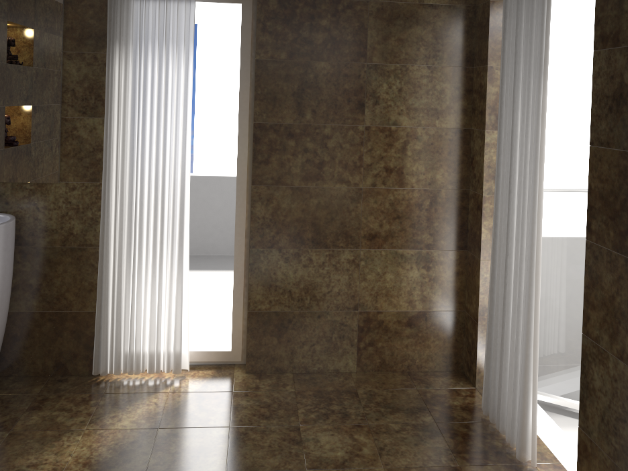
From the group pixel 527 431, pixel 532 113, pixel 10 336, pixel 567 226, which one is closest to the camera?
pixel 532 113

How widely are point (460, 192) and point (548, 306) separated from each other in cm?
75

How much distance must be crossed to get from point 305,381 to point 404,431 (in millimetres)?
651

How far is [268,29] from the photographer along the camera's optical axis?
10.2 feet

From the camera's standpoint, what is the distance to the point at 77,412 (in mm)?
3086

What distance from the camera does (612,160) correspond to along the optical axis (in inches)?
80.7

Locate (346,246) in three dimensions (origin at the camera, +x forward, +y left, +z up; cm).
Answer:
(343, -19, -6)

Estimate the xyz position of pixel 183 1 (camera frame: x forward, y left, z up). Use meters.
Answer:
(3.01, 0.72, 1.27)

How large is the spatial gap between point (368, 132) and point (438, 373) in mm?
1460

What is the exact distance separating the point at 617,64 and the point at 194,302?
11.6ft

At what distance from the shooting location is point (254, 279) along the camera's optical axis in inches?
135

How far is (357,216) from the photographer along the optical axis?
339cm

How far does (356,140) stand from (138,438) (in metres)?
1.82

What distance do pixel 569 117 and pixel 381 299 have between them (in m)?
1.45

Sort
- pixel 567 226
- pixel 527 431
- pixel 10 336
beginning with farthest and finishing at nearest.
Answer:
1. pixel 10 336
2. pixel 567 226
3. pixel 527 431

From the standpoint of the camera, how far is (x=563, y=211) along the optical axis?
3.13m

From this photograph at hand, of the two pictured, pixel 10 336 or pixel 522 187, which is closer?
pixel 522 187

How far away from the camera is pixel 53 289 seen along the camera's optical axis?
3316mm

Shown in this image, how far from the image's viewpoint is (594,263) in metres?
2.22

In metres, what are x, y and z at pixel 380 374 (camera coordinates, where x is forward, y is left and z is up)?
(3.59, -0.38, -0.77)

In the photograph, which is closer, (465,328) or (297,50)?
(297,50)

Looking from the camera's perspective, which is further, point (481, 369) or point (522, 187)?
point (481, 369)

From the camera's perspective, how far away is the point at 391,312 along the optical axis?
11.6 ft
